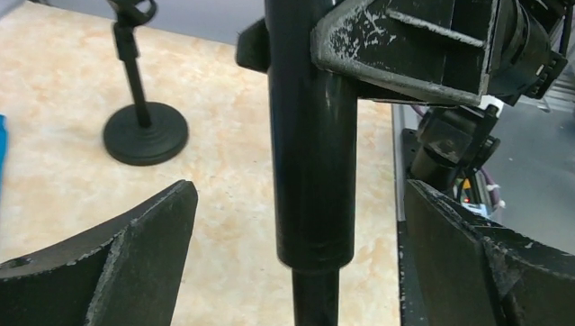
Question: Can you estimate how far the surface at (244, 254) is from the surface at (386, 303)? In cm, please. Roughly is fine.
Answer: Roughly 17 centimeters in a straight line.

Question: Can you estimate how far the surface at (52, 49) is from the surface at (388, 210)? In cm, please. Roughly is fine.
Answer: Roughly 59 centimeters in a straight line.

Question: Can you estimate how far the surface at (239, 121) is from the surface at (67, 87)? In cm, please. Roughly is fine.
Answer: Roughly 27 centimeters in a straight line.

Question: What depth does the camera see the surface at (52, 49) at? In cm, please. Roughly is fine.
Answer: Maybe 64 centimeters.

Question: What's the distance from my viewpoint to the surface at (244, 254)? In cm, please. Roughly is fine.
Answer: Depth: 45 centimeters.

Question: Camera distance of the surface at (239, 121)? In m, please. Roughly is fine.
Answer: I'd say 0.59 meters.

